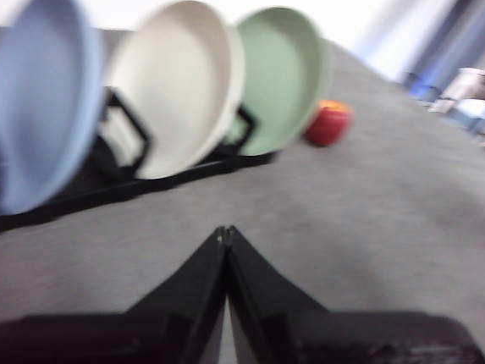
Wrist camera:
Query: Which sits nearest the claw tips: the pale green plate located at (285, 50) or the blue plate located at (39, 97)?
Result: blue plate
